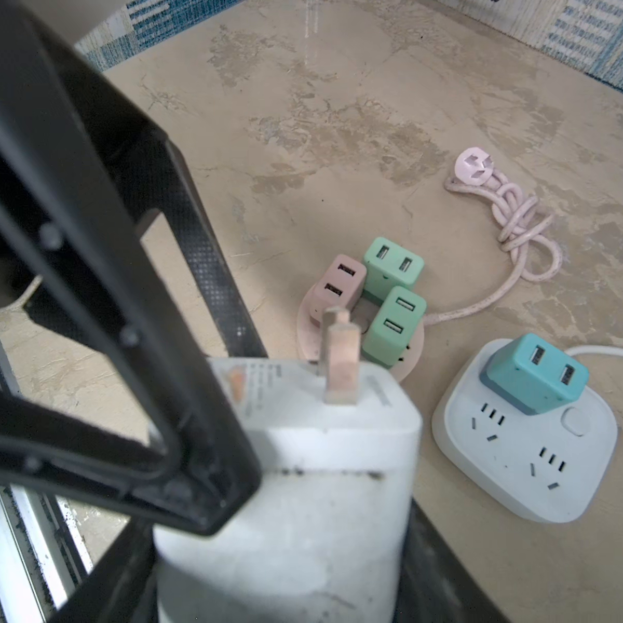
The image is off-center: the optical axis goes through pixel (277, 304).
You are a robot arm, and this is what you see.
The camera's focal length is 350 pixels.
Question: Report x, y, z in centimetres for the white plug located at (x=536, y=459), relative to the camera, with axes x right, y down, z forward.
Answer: (17.2, 9.5, 23.2)

